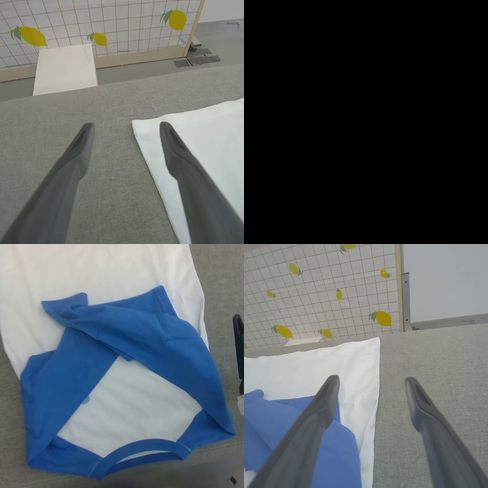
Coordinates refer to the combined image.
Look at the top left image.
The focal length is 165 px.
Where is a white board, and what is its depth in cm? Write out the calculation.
Pixel: (65, 69)
Opposite edges: (36, 72), (94, 64)
Apparent size = √((94 - 36)² + (72 - 64)²) = 59 px
Real size ≈ 22.2 cm
Depth = focal length · real size / apparent size = 165 · 22.2 / 59 = 62.1 cm
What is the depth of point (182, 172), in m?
0.072
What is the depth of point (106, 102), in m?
0.252
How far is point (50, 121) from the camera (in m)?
0.235
